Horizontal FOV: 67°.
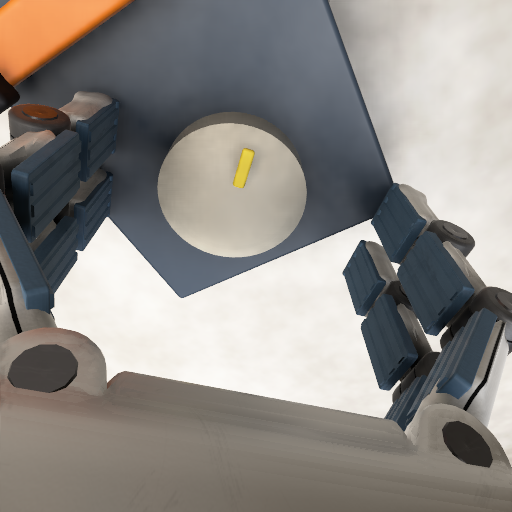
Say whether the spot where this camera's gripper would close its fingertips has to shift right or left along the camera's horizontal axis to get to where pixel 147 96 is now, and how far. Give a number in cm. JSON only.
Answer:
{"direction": "left", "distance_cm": 3.3}

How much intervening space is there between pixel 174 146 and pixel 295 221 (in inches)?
1.99

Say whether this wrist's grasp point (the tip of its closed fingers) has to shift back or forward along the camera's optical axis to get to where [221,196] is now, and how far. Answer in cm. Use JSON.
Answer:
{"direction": "back", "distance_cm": 1.8}

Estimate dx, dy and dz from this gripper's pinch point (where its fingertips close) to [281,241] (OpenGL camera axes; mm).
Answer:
(14, -13, -3)

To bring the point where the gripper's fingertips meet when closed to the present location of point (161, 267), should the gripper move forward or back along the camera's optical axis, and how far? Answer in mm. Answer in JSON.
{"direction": "forward", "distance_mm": 28}

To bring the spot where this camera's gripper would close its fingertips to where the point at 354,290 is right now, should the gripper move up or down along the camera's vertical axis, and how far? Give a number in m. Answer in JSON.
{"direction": "down", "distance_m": 0.032}

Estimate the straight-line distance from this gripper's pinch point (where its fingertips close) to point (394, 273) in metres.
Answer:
0.06

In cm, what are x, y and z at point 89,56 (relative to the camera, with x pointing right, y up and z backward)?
(-5.4, 6.4, -12.5)

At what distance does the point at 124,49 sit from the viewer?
123 mm

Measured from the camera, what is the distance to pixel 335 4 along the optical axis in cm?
15.4

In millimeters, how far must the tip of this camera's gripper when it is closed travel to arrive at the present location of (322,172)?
32

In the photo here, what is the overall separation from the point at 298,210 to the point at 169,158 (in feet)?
0.16

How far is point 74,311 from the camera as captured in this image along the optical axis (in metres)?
0.26

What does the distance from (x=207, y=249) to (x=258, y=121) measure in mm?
51

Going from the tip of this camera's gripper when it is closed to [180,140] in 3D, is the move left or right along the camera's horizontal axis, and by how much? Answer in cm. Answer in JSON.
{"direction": "left", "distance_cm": 2.1}

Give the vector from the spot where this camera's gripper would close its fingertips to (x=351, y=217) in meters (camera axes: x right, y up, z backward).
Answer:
(0.043, -0.002, -0.012)

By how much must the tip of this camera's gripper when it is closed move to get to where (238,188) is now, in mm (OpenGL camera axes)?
(-2, 4, 20)

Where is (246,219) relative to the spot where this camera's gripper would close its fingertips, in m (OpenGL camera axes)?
(0.000, -0.005, 0.013)

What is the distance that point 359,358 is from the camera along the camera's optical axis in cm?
28.3

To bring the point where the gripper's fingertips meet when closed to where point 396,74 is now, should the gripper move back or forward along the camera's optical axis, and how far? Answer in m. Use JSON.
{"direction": "forward", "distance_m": 0.021}
